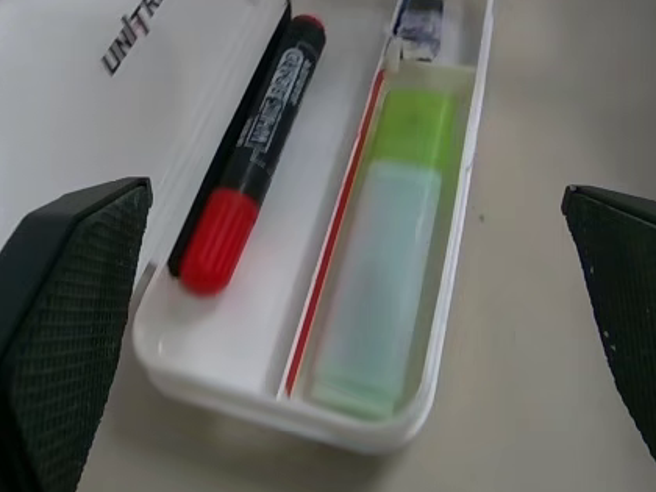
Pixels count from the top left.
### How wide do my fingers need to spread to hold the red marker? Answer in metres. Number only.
0.014

